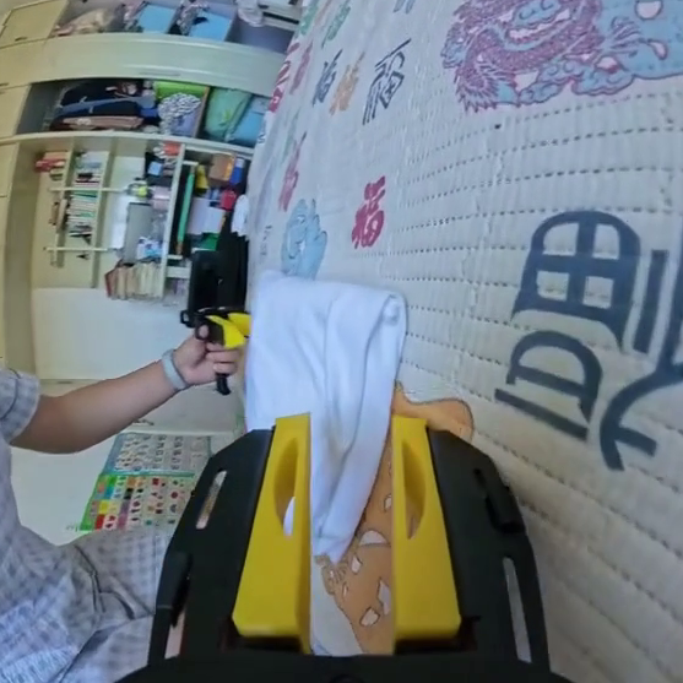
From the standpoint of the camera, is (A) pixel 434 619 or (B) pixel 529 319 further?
(B) pixel 529 319

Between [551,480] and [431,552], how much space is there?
53mm

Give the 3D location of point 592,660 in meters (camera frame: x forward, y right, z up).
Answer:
(0.053, 0.076, -0.088)

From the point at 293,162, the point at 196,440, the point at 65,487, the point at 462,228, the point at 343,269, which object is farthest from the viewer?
the point at 196,440

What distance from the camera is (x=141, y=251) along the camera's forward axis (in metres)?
2.522

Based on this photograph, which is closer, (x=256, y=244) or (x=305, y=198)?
(x=305, y=198)

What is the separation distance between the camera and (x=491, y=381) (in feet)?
0.391

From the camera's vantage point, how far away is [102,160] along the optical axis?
2.295m

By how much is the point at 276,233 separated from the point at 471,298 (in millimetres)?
426

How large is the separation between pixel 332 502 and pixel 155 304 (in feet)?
10.037

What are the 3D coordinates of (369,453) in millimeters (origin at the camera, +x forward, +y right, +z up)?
(179, 15, -60)

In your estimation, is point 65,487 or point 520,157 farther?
point 65,487

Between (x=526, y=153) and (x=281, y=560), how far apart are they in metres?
0.154

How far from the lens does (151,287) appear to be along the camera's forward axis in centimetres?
244.8

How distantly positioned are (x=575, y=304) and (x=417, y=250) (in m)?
0.093

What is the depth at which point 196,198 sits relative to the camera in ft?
8.513

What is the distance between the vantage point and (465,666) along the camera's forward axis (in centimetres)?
3.6

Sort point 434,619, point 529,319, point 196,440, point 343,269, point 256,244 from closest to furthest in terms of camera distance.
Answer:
1. point 434,619
2. point 529,319
3. point 343,269
4. point 256,244
5. point 196,440

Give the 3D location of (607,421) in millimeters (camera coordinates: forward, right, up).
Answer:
(77, 74, -18)

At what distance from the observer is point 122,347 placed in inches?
108.99

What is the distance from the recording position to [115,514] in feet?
4.718

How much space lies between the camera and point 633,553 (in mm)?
59

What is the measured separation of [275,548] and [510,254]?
12.1 cm
